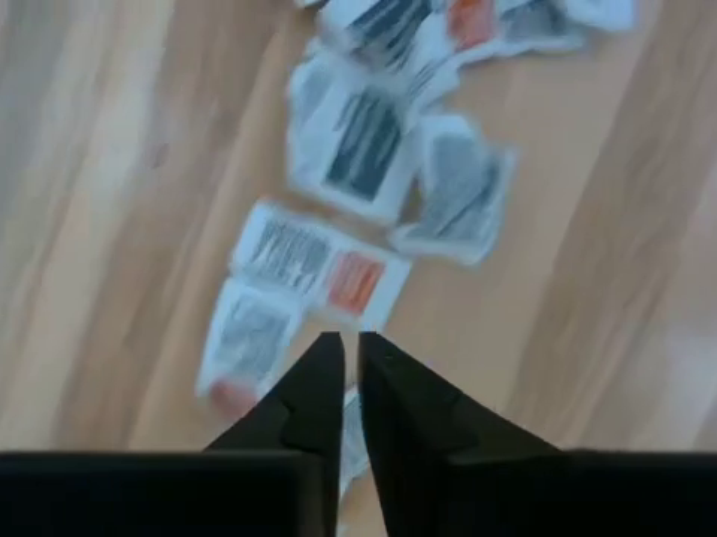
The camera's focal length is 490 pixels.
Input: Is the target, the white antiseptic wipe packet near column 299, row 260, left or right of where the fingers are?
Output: Left
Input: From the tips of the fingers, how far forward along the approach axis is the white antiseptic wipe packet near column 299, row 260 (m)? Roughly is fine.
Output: 0.07m
